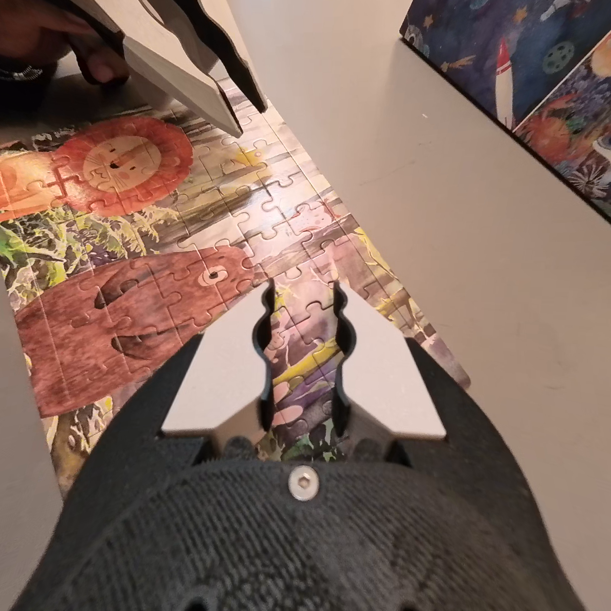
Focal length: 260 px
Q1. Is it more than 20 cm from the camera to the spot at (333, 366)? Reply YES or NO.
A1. NO

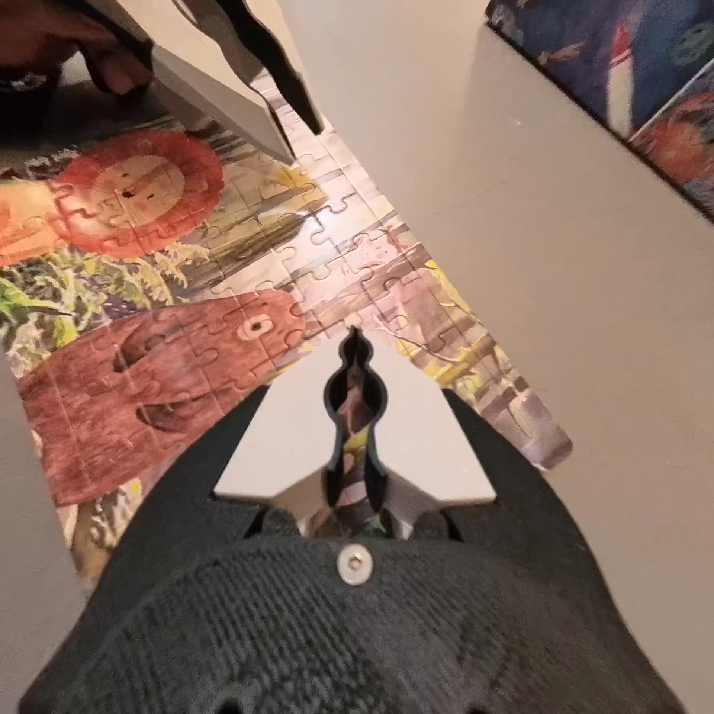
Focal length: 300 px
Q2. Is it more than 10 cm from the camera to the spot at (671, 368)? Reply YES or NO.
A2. YES

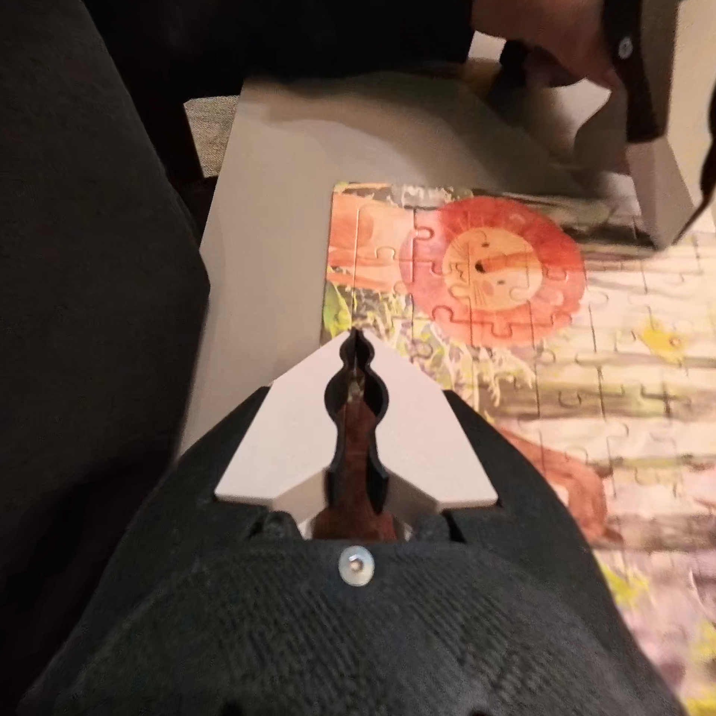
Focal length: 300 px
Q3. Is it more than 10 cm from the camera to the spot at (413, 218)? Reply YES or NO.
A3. YES

